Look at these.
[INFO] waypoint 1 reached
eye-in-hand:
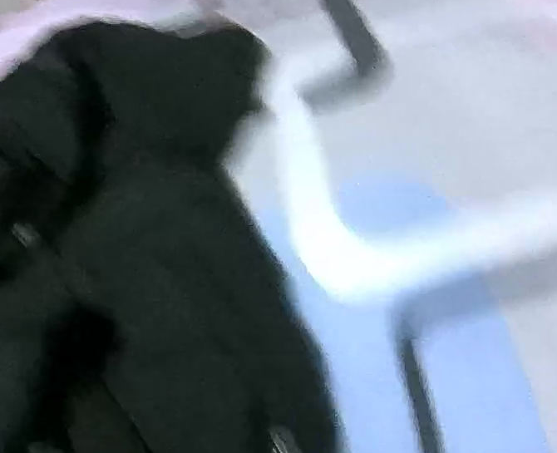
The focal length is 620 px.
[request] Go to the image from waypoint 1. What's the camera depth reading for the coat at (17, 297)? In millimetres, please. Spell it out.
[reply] Two hundred eighty-four millimetres
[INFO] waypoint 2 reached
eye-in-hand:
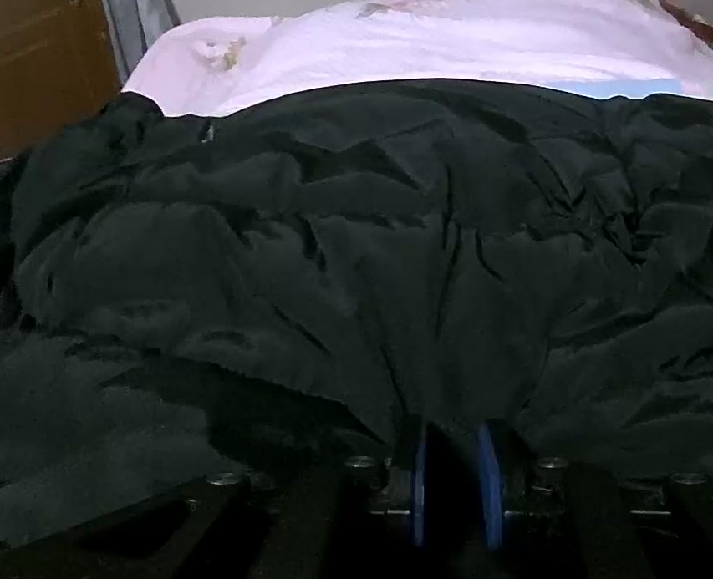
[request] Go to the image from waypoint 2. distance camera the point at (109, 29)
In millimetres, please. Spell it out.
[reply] One thousand seven hundred twenty-seven millimetres
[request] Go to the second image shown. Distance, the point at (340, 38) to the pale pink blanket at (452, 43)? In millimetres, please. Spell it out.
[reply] One hundred twenty-eight millimetres
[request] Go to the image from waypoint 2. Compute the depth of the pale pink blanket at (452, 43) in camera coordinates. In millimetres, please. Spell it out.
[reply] Five hundred eighty-nine millimetres
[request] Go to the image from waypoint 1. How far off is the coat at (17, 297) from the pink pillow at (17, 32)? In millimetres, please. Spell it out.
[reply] Seven hundred eighteen millimetres
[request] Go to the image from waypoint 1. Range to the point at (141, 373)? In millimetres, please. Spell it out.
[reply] Two hundred twenty-nine millimetres
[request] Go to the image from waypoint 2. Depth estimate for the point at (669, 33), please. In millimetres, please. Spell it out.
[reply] Six hundred two millimetres
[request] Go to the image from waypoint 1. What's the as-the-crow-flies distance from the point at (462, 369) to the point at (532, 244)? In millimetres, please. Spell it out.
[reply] Seventy-five millimetres
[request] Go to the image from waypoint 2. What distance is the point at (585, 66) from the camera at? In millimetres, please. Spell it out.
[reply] Five hundred five millimetres
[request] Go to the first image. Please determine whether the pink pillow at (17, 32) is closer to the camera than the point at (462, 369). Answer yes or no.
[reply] No
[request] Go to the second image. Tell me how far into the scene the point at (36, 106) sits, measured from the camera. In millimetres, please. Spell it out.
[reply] One thousand nine hundred ten millimetres
